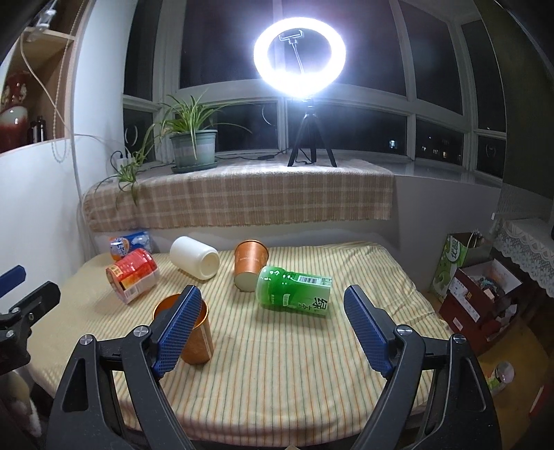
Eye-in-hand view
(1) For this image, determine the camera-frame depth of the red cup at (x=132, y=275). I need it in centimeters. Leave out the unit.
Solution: 32.7
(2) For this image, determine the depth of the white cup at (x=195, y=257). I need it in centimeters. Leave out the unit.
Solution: 39.1
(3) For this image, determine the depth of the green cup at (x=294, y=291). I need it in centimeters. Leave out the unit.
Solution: 31.2
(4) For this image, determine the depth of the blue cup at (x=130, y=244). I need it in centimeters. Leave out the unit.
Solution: 47.4
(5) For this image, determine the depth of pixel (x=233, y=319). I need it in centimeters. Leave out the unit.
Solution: 31.9
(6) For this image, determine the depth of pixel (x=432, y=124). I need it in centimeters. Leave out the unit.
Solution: 108.1
